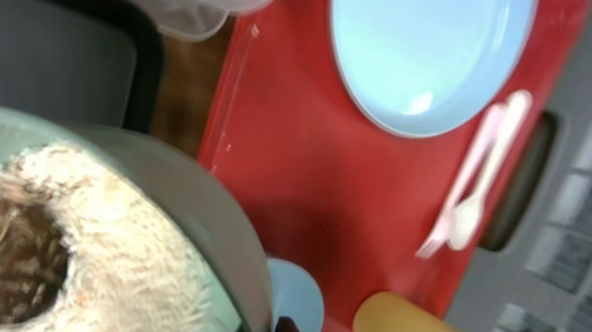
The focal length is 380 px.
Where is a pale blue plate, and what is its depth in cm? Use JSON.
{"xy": [428, 40], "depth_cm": 29.3}
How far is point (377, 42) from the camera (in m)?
0.277
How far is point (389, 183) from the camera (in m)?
0.328
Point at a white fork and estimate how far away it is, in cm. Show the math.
Position in the image: (486, 134)
Opposite edges: (426, 258), (501, 104)
Size in pixels = √((501 - 426)² + (258 - 104)²) = 171 px
Physical size ≈ 15.8 cm
Distance = focal length · physical size / size in pixels = 380 · 15.8 / 171 = 35.1 cm
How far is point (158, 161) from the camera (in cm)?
9.4
